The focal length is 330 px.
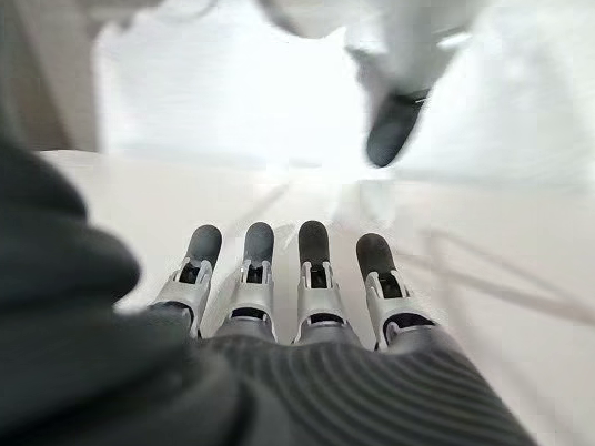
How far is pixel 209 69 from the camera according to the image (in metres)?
0.480

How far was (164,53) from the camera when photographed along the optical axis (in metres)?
0.487

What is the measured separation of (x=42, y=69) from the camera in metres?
0.515

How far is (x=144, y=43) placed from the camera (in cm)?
48.9

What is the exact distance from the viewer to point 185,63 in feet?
1.591

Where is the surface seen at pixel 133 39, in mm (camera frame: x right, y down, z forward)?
(-248, -279, 490)

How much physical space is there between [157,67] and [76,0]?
0.560 ft

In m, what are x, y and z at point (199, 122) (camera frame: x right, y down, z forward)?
(-0.148, -0.151, 0.491)

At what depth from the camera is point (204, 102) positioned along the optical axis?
487 mm

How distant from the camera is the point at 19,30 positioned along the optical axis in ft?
1.615

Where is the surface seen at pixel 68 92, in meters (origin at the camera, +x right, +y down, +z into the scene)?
(-0.377, -0.216, 0.516)

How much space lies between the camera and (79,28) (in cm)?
49.7

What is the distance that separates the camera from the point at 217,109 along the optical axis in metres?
0.484
